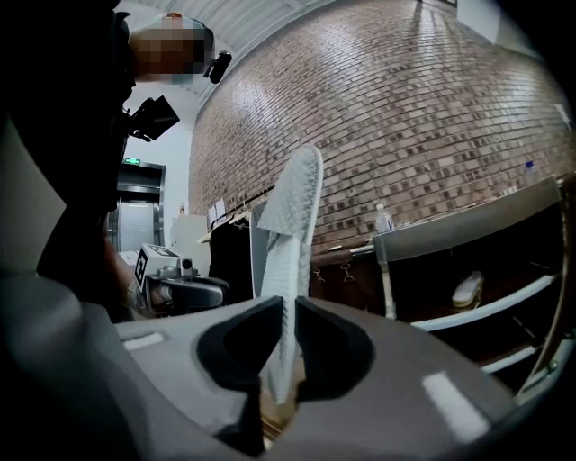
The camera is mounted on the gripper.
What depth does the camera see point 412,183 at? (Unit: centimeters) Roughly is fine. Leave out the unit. 59
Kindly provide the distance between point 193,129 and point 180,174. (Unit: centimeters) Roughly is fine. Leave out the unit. 151
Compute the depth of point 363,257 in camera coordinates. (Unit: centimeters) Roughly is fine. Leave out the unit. 37
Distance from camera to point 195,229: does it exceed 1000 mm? yes
